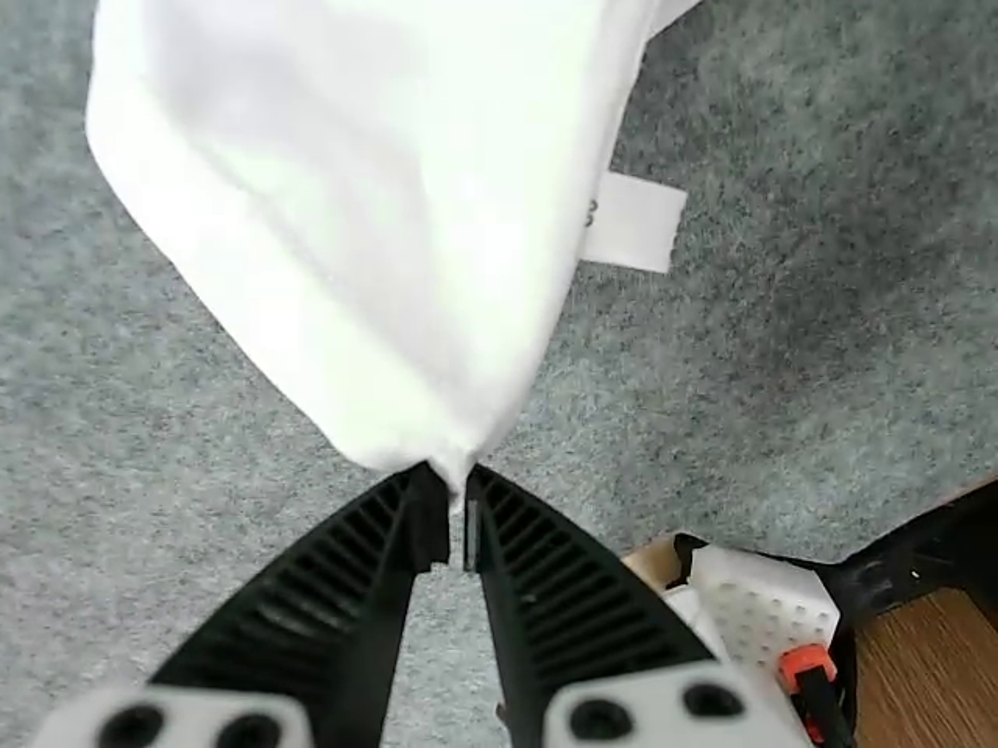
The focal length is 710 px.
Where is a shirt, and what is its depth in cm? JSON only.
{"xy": [360, 204], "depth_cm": 15.3}
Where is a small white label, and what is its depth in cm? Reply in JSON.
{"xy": [632, 218], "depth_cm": 17.4}
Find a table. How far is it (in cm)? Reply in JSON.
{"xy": [811, 345], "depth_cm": 20.4}
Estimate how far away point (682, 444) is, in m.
0.222
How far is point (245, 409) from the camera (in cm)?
20.1
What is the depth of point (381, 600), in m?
0.099
